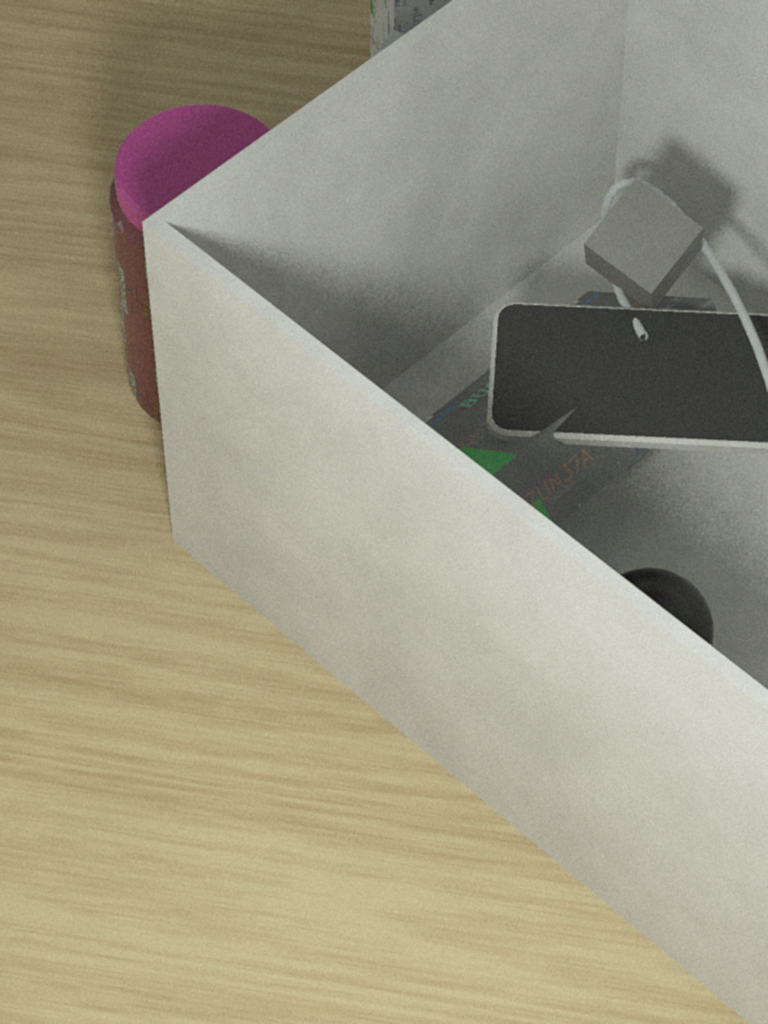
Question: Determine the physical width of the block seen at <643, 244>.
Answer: 0.04 meters

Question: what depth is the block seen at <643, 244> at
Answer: 1.44 meters

